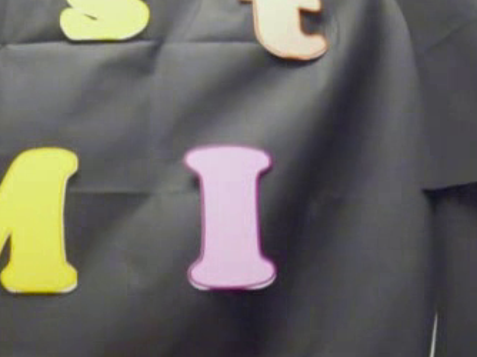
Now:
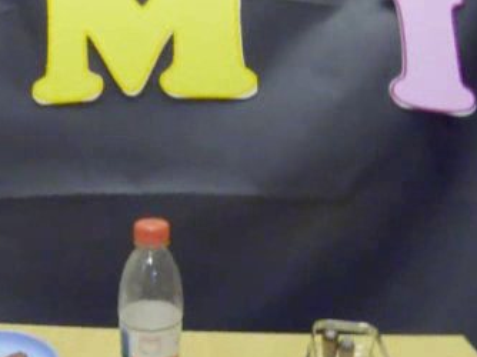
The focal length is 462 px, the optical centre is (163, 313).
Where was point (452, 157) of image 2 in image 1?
[262, 323]
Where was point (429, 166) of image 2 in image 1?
[238, 335]
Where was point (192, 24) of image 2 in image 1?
[25, 224]
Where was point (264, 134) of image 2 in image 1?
[82, 324]
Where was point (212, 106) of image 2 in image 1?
[41, 298]
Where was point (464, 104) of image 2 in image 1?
[263, 277]
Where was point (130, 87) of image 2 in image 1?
out of view
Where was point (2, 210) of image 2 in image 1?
out of view
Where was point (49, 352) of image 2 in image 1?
out of view
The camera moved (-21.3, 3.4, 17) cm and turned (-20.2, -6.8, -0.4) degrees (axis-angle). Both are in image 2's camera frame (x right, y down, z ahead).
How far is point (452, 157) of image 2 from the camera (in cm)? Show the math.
Match in image 1: (262, 323)
Lens distortion: too large to triangulate
Depth: about 63.2 cm
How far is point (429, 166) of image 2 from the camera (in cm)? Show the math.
Match in image 1: (238, 335)
Lens distortion: too large to triangulate
Depth: about 64.9 cm
